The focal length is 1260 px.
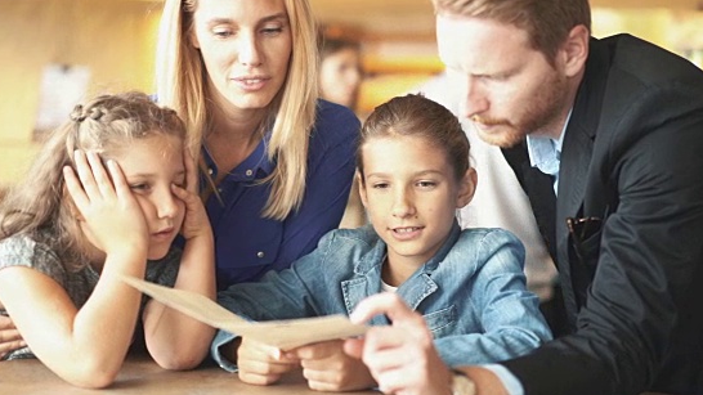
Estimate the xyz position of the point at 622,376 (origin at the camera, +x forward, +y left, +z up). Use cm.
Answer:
(178, -38, -25)

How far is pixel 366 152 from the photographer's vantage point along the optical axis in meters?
2.24

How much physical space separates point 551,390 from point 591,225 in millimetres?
384

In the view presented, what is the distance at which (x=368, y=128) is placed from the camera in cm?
226

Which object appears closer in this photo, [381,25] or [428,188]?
[428,188]

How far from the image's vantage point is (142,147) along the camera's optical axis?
2117 millimetres

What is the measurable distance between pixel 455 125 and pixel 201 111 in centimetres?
51

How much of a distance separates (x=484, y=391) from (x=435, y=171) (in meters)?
0.59

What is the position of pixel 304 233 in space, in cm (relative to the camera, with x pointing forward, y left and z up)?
(242, 9, -7)

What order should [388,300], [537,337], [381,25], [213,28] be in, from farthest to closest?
[381,25] > [213,28] > [537,337] > [388,300]

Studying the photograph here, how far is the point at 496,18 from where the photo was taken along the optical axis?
1.90 metres

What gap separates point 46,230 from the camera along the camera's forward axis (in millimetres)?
2162

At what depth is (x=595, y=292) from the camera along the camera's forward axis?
1.86 meters

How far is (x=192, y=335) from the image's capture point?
2.08m

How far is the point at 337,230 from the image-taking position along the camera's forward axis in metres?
2.30

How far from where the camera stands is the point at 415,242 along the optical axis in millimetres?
2132

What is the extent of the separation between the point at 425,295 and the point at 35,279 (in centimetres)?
64

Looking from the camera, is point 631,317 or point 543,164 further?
point 543,164

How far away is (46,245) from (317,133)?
0.61 meters

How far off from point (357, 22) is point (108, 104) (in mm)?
5305

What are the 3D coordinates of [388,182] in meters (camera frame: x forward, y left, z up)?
(2.18, -0.06, 0.03)

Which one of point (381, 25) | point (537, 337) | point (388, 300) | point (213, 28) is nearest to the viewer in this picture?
point (388, 300)
